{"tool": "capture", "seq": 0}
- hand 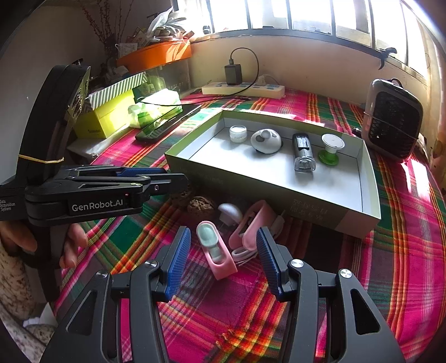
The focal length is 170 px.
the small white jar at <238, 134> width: 1 inch
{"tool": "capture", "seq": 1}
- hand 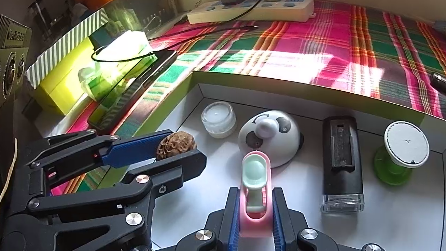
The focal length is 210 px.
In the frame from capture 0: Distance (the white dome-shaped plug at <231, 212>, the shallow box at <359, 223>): 5 inches
